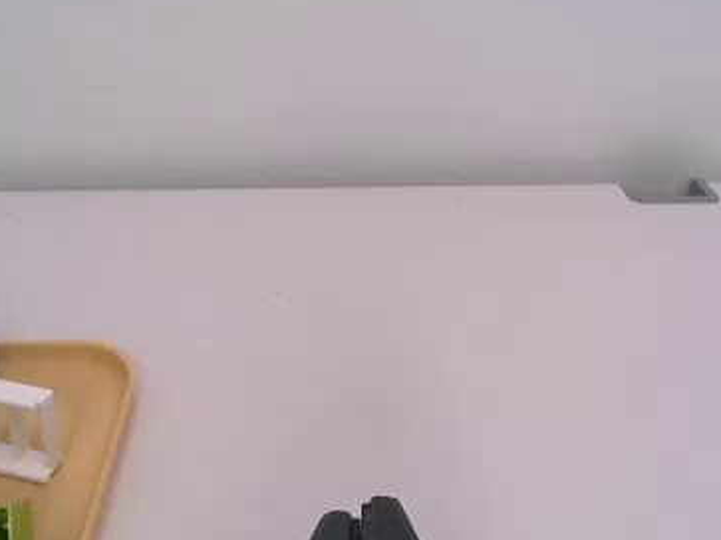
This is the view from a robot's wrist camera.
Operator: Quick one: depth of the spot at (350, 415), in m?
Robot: 0.373 m
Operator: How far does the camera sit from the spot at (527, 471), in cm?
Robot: 34.6 cm
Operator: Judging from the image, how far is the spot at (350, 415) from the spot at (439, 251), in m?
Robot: 0.158 m
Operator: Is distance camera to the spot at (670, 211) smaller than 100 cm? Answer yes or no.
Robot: yes
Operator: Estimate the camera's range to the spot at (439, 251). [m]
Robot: 0.496 m
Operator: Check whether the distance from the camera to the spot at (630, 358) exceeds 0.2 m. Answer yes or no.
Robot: yes
